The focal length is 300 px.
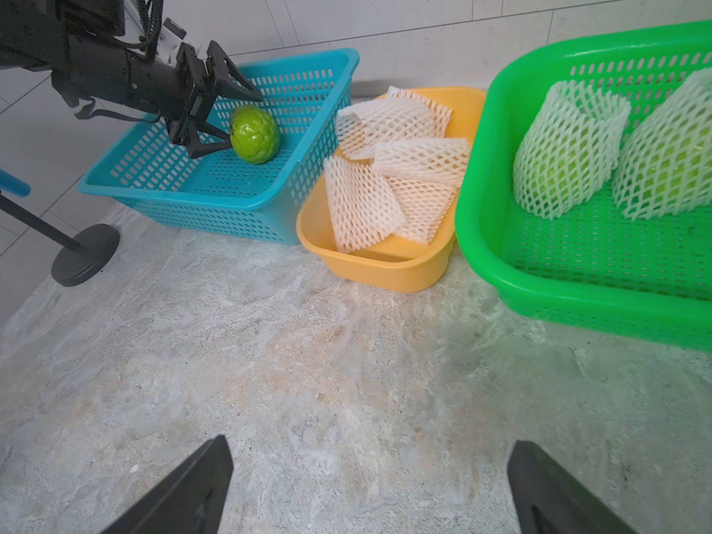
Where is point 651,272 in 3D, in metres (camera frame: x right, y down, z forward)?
(0.250, 0.004, 0.242)

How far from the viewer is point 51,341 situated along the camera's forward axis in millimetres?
448

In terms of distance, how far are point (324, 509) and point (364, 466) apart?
0.04 metres

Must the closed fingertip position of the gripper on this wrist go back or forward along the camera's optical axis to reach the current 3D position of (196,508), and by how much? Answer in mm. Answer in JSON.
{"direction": "back", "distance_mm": 17}

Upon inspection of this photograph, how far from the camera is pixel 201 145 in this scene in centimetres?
44.3

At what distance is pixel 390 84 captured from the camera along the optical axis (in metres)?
0.53

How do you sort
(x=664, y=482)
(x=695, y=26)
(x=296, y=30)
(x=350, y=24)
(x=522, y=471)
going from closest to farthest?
(x=522, y=471), (x=664, y=482), (x=695, y=26), (x=350, y=24), (x=296, y=30)

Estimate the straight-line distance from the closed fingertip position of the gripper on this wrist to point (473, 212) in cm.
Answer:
17.6

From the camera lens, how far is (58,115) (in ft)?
1.88

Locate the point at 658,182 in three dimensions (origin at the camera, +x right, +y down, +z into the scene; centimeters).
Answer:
(25.3, -6.5, 24.2)

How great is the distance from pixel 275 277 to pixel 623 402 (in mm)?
352

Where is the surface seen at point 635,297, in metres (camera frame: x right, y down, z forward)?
(0.152, 0.015, 0.155)

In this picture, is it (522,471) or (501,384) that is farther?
(501,384)

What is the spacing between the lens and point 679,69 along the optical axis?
0.845 feet

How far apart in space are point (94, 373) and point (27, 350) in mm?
165

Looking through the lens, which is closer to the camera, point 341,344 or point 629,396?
point 629,396

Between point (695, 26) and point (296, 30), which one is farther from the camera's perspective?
point (296, 30)

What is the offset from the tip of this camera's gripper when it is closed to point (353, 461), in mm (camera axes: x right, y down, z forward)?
(-7, 97, 151)

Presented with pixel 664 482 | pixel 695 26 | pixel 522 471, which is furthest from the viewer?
pixel 695 26

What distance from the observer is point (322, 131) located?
1.103 feet

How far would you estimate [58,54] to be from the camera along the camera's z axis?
0.33m

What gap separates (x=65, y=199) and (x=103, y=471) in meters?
0.51

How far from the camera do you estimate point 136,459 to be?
0.994 feet

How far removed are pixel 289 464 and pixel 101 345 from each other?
0.33 m

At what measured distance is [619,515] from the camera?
0.18 metres

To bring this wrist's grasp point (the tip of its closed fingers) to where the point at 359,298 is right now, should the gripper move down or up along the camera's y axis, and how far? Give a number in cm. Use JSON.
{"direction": "up", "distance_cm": 2.3}

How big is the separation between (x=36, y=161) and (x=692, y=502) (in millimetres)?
916
